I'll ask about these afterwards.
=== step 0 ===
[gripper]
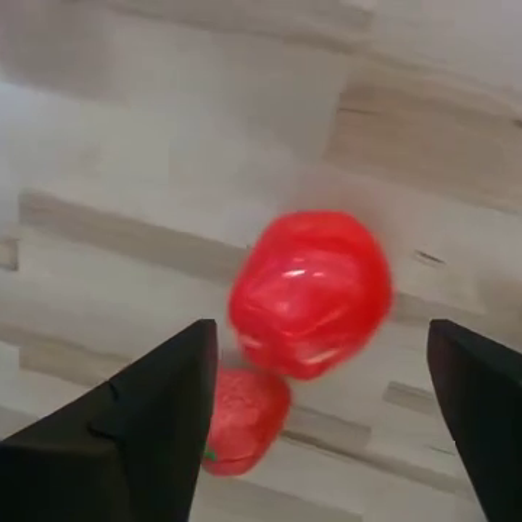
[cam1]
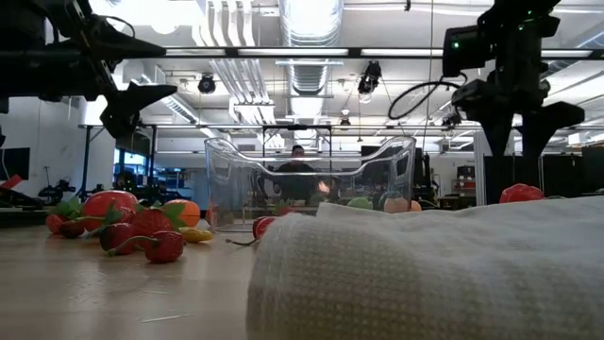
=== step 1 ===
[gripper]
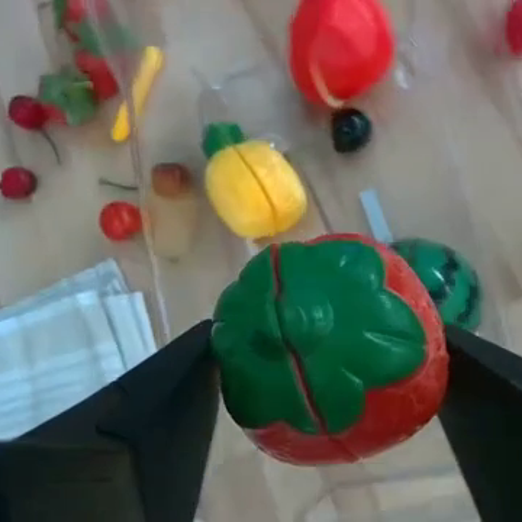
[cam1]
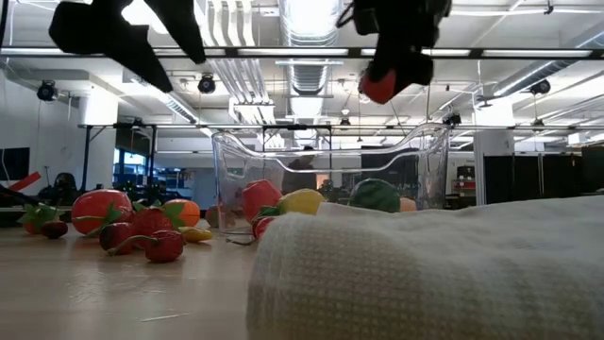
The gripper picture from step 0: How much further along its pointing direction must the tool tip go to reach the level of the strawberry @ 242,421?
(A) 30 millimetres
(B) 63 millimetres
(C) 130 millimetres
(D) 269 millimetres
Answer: B
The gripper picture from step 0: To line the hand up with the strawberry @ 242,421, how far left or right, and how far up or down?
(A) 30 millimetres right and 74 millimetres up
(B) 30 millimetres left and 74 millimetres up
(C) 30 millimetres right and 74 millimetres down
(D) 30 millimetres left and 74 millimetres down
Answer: D
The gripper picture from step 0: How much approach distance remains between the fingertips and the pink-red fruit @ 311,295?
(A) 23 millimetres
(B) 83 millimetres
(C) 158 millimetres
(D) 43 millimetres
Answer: D
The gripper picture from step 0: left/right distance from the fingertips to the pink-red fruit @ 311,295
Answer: 4 millimetres left
